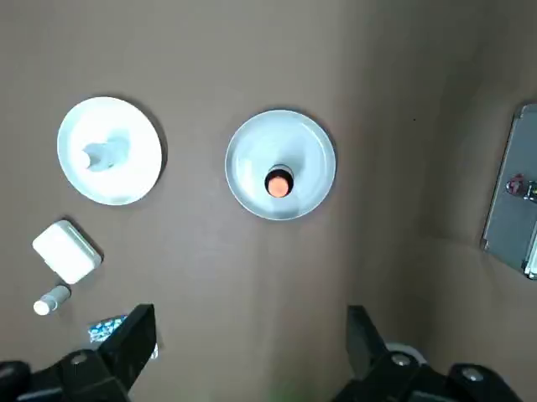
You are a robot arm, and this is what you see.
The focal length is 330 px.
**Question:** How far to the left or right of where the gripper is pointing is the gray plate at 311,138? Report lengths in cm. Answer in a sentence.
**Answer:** It comes to 7.1 cm to the right.

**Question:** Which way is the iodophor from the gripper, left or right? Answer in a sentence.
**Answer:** For the iodophor, it's right.

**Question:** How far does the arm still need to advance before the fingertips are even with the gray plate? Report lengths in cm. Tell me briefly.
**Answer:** 40.8 cm along the approach axis.

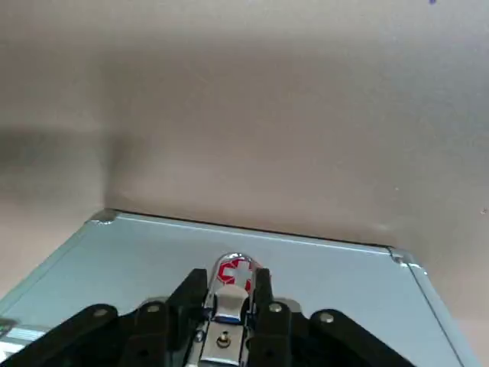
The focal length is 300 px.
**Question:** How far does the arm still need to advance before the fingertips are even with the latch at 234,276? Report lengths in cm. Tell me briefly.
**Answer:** 1.6 cm along the approach axis.

